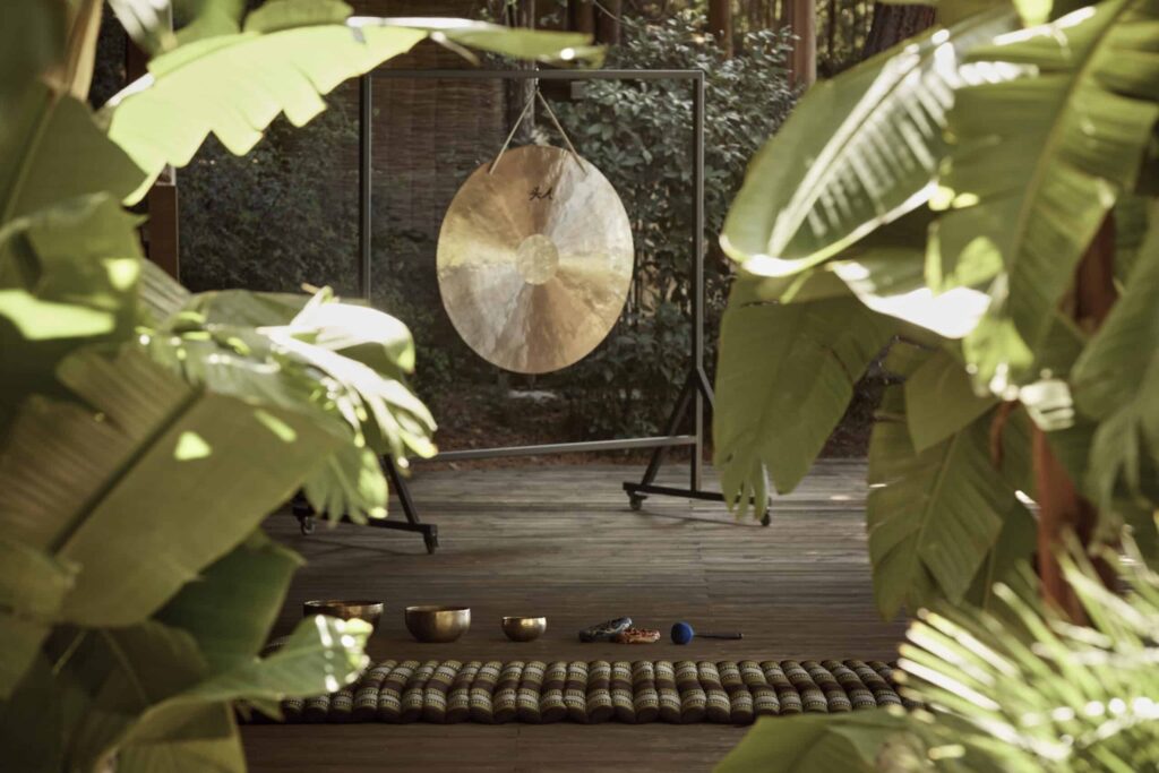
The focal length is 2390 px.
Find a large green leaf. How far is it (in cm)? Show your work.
Position in the image: (278, 77)
Edges: (108, 118), (581, 35)
Apparent span = √((581 - 108)² + (118 - 35)²) = 480 px
True span ≈ 84.9 cm
Distance = focal length × true span / apparent span = 2390 × 84.9 / 480 = 422.7 cm
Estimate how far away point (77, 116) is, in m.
4.03
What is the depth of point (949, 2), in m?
4.44
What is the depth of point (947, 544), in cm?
447.0
